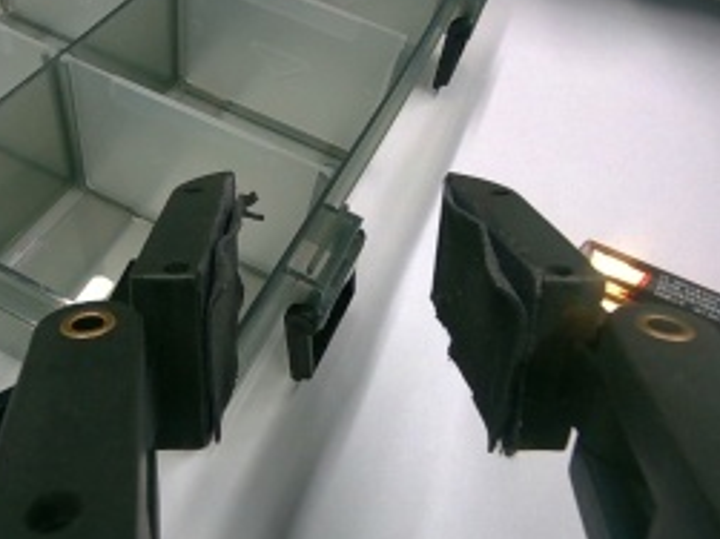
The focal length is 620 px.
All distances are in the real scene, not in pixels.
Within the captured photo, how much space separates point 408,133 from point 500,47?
71 millimetres

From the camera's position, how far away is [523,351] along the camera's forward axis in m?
0.081

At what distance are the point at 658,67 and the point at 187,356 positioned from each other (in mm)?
248

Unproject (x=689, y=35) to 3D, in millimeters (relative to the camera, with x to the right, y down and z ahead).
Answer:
(142, -102, 282)

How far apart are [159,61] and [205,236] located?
107mm

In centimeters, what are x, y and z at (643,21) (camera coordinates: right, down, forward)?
(12.2, -10.8, 28.0)

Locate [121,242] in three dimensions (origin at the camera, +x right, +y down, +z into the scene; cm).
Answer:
(-5.9, -0.7, 14.9)

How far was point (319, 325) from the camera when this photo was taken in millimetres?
121

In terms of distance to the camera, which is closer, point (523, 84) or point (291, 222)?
point (291, 222)

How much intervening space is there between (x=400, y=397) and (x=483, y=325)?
0.058m

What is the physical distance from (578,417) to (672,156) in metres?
0.173

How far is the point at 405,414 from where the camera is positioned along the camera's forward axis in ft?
0.466

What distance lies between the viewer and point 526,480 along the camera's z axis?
0.140 meters

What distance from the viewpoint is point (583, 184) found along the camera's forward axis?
0.204m

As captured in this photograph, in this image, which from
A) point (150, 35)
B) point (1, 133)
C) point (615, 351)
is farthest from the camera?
point (150, 35)

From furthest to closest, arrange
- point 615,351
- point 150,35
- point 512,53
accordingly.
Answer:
point 512,53
point 150,35
point 615,351

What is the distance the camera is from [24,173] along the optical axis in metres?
0.131

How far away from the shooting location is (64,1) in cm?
17.6

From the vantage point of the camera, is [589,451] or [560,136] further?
[560,136]

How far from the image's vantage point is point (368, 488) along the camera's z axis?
0.130m

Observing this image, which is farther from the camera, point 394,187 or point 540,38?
point 540,38

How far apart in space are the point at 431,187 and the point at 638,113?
0.324ft

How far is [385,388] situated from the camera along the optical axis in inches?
5.69
